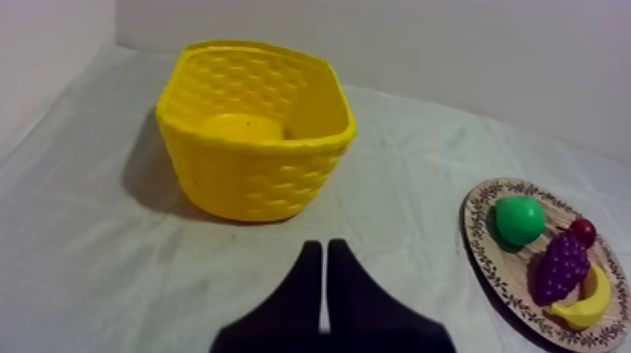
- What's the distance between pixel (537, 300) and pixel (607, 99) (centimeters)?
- ~71.0 centimetres.
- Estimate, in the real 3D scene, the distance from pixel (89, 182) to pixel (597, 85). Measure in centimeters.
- ~104.8 centimetres.
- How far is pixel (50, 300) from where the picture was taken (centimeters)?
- ~24.2 centimetres.
